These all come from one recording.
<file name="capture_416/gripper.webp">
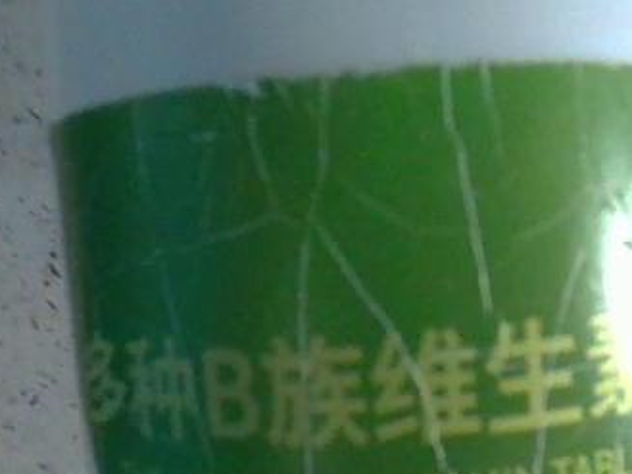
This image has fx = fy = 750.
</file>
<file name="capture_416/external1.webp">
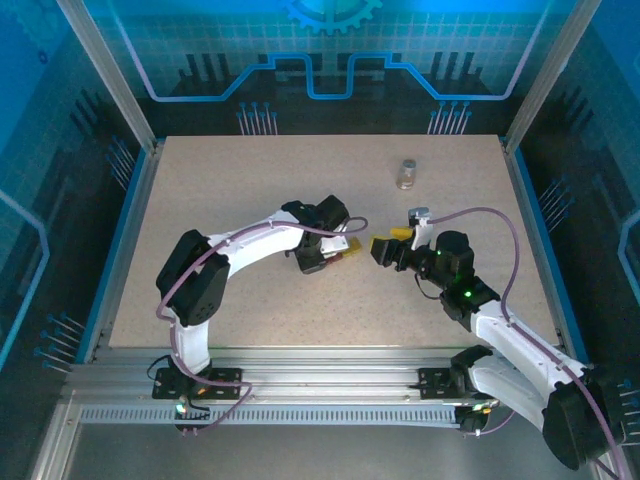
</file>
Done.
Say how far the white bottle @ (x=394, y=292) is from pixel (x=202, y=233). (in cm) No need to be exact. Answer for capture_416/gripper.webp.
1
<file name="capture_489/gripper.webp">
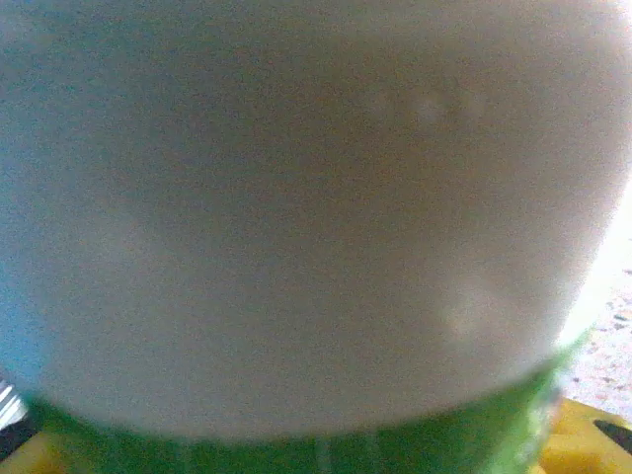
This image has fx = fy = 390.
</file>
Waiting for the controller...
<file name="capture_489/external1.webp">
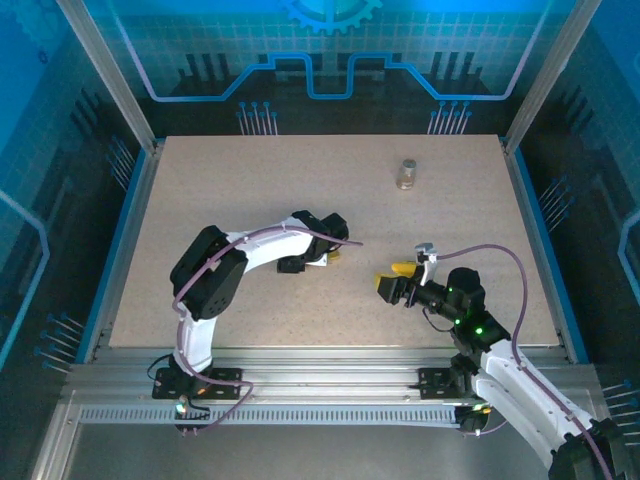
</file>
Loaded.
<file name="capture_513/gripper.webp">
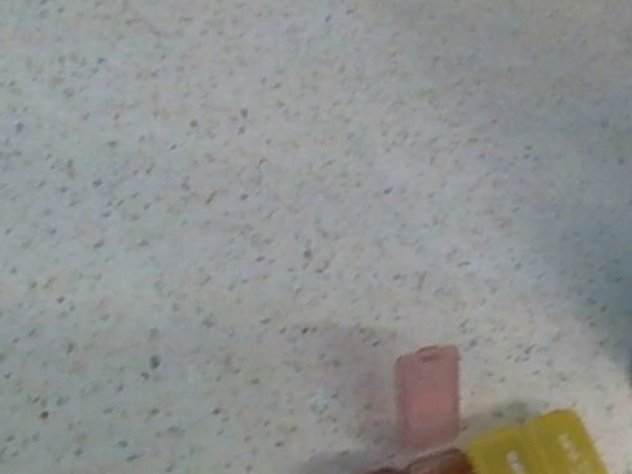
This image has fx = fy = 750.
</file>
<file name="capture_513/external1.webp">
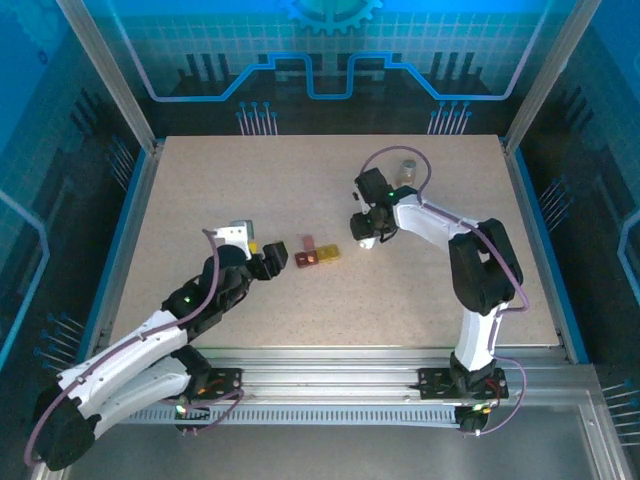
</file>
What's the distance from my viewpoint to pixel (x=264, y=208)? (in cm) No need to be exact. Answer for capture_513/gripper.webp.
35
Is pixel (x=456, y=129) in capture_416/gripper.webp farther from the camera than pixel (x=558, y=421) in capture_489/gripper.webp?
no
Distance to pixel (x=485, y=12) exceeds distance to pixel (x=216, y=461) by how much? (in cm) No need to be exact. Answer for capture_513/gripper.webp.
23
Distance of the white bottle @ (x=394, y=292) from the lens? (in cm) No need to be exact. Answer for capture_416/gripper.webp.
4
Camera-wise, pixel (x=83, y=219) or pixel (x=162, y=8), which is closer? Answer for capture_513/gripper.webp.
pixel (x=83, y=219)
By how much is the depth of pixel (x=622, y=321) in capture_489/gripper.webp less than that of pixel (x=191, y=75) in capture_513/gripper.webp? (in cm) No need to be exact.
28
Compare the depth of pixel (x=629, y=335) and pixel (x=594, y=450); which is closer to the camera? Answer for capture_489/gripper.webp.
pixel (x=594, y=450)
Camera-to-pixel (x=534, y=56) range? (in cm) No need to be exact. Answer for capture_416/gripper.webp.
4
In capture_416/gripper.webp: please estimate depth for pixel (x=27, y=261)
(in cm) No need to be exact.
18
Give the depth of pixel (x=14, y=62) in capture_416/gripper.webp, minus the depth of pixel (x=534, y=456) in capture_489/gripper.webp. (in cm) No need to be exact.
10
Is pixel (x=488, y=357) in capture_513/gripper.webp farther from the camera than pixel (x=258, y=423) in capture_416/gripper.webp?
yes
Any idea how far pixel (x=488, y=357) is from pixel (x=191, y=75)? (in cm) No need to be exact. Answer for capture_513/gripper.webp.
20
